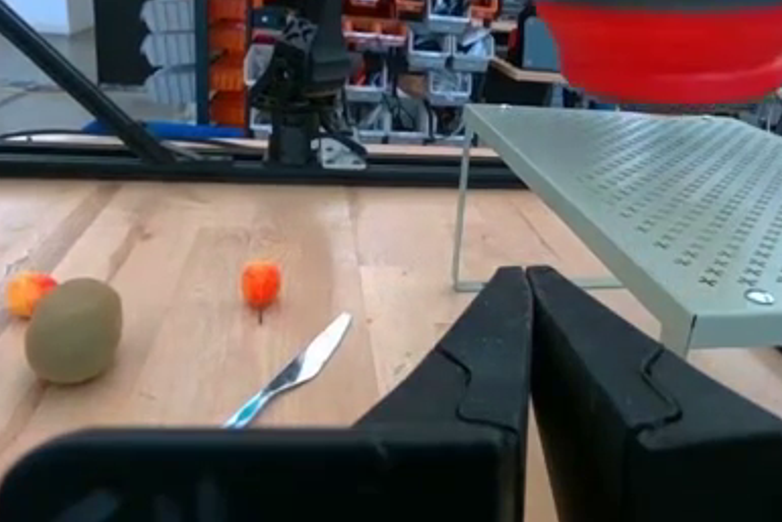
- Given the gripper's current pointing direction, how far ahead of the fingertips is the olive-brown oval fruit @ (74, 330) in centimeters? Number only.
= 21.4
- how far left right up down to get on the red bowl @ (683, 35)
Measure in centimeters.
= 9.9 right, 0.9 up
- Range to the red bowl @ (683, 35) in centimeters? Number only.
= 32.0
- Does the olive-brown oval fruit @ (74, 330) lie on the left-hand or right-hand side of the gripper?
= left
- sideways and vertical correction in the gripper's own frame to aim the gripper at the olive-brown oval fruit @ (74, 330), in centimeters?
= 22.7 left, 15.1 down
